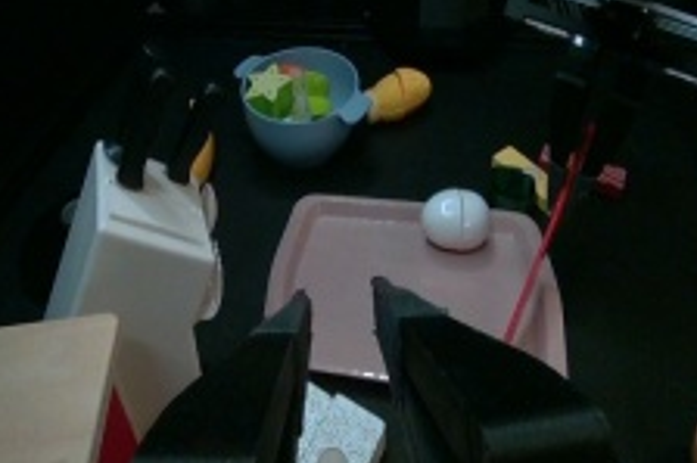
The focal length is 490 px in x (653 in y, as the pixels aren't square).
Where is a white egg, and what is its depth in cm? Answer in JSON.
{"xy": [458, 219], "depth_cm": 41.3}
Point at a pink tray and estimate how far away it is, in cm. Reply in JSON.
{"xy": [331, 250], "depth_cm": 43.7}
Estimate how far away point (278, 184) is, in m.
0.499
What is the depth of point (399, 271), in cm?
41.8
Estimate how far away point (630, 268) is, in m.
0.415
